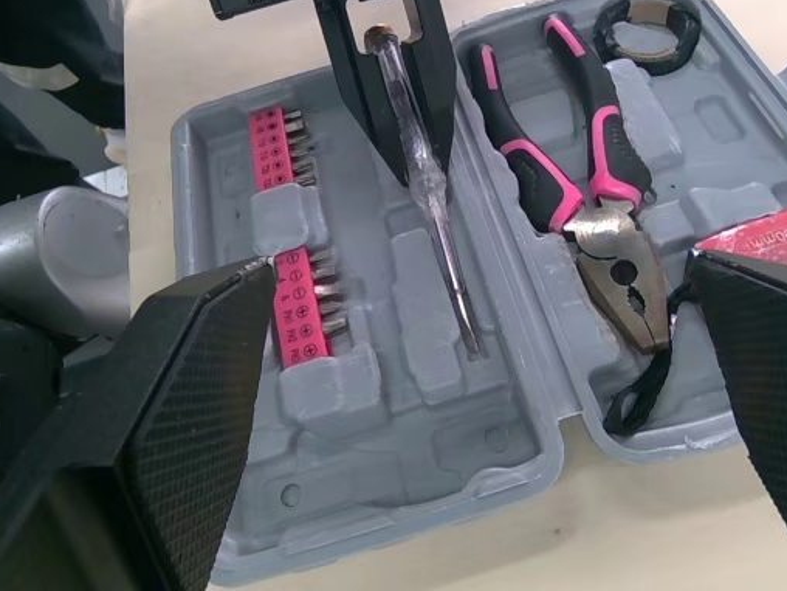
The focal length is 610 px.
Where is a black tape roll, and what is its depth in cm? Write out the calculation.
Position in the image: (654, 10)
Endpoints: (596, 19), (695, 47)
Apparent size = sqrt((695 - 596)**2 + (47 - 19)**2) = 103 px
True size ~ 4.5 cm
Depth = focal length * true size / apparent size = 610 * 4.5 / 103 = 26.7 cm
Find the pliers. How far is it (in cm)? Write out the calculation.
Position in the image: (618, 266)
Endpoints: (527, 214), (644, 166)
Apparent size = sqrt((644 - 527)**2 + (214 - 166)**2) = 126 px
True size ~ 4.7 cm
Depth = focal length * true size / apparent size = 610 * 4.7 / 126 = 22.8 cm
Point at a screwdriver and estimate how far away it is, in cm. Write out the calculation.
Position in the image: (426, 179)
Endpoints: (374, 25), (483, 351)
Apparent size = sqrt((483 - 374)**2 + (351 - 25)**2) = 344 px
True size ~ 12.4 cm
Depth = focal length * true size / apparent size = 610 * 12.4 / 344 = 22.0 cm
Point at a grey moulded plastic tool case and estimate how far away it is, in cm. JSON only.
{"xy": [392, 439], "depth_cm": 20.3}
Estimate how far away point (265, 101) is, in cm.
28.0
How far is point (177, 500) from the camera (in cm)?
6.2
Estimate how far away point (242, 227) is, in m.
0.259
